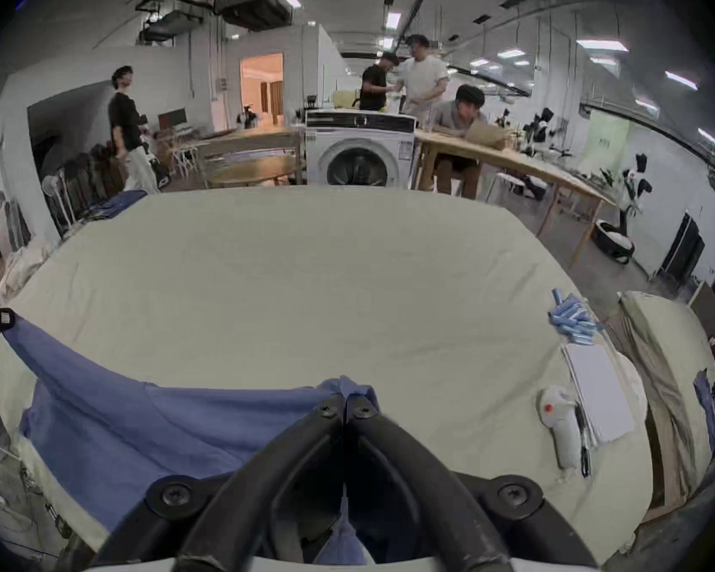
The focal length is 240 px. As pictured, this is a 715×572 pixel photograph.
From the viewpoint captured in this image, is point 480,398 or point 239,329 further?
point 239,329

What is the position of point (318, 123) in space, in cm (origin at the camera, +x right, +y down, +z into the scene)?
(-19.3, -85.2, 107.5)

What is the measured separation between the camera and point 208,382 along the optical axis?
0.889ft

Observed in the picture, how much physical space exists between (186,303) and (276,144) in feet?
4.253

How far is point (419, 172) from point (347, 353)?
125.9 cm

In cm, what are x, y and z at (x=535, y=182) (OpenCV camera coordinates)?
(281.0, -162.3, 292.2)

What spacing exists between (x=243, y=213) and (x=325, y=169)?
0.758 metres

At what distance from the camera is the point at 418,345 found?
13.70 inches

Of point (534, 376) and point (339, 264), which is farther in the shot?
point (339, 264)

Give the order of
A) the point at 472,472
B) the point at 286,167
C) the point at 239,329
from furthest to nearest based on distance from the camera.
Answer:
the point at 286,167
the point at 239,329
the point at 472,472

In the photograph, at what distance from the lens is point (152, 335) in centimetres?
30.8

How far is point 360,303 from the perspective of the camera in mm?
406

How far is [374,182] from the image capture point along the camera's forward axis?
1.328m

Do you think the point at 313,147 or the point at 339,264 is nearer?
the point at 339,264

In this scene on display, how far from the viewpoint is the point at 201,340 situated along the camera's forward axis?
32.0 cm

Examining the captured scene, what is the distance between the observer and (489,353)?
0.340 meters

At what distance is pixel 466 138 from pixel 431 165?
1.350 feet

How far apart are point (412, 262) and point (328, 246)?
0.616 ft

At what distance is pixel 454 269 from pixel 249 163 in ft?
6.342

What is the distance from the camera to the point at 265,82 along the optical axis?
169.32 inches

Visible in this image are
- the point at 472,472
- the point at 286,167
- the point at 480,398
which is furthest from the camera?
the point at 286,167

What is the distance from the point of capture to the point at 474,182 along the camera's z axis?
1781 millimetres

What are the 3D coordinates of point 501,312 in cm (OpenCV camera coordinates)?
(27.5, 4.9, 41.1)
